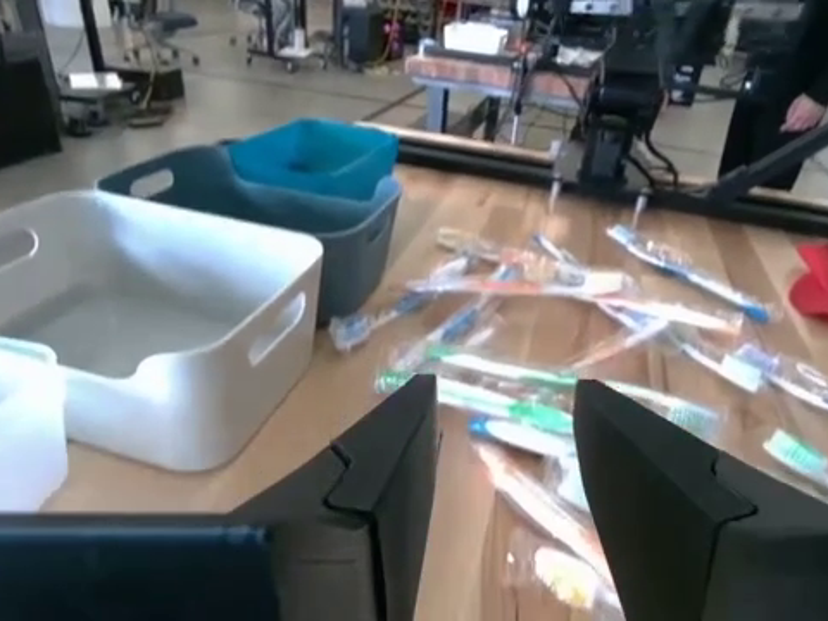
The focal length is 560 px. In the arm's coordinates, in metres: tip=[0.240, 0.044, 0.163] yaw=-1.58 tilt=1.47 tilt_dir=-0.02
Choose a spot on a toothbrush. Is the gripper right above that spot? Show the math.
Toothbrush: pixel (785, 447)
Going straight down, the gripper lands: below the picture
Gap right in the picture ≈ 0.200 m
Gap up in the picture ≈ 0.176 m
Picture right, in the arm's axes = (cos(yaw), sin(yaw)) = (cos(-1.58), sin(-1.58)) = (-0.009, -1.000)
Picture up, in the arm's axes = (-sin(yaw), cos(yaw)) = (1.000, -0.009)
Move = gap right × picture right + gap up × picture up = 0.200 × (-0.009, -1.000) + 0.176 × (1.000, -0.009) = (0.174, -0.202) m
Target = tip + move = (0.240, 0.044) + (0.174, -0.202) = (0.414, -0.158) m
Length of the move = √(0.174² + (-0.202)²) = 0.267 m
Lined up (within 0.02 m)? 0.267 ≥ 0.02, so no
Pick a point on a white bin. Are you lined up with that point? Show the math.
White bin: pixel (164, 292)
Going straight down, the gripper lands: below the picture
Gap right in the picture ≈ -0.214 m
Gap up in the picture ≈ 0.277 m
Picture right, in the arm's axes = (cos(yaw), sin(yaw)) = (cos(-1.58), sin(-1.58)) = (-0.009, -1.000)
Picture up, in the arm's axes = (-sin(yaw), cos(yaw)) = (1.000, -0.009)
Move = gap right × picture right + gap up × picture up = -0.214 × (-0.009, -1.000) + 0.277 × (1.000, -0.009) = (0.279, 0.212) m
Target = tip + move = (0.240, 0.044) + (0.279, 0.212) = (0.519, 0.256) m
Length of the move = √(0.279² + 0.212²) = 0.350 m
Lined up (within 0.02 m)? 0.350 ≥ 0.02, so no
